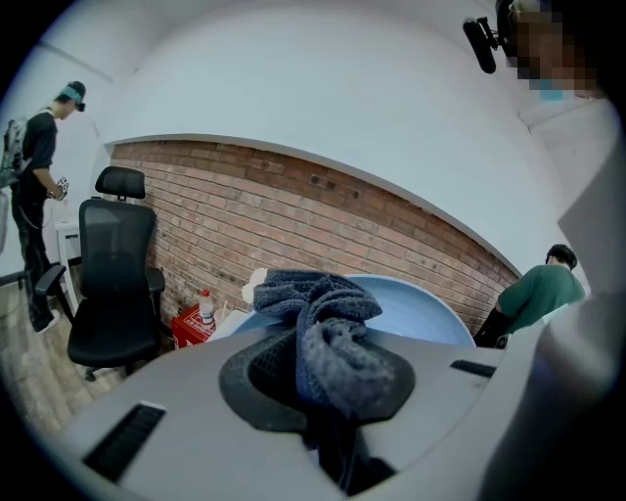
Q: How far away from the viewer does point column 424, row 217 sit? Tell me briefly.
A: 64.9 cm.
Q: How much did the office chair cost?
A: Can't tell from the photo.
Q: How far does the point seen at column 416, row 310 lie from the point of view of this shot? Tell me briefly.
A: Close to 12.2 cm.
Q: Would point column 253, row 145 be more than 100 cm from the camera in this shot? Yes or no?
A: No.
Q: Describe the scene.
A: A wide fisheye view shows a room with white walls, a brick section and a wood-look floor. A dark, bunched-up cloth is in front of the camera near a light blue round object, with a black mesh office chair to the left. A person with a backpack stands at the far left, another in a green top is at the right, and part of a third person with a blurred face is at the top right.
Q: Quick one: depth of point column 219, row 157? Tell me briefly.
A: Roughly 64.0 cm from the viewpoint.
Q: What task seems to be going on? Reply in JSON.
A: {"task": "handling a cloth with a gripper", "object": "dark blue-grey cloth"}
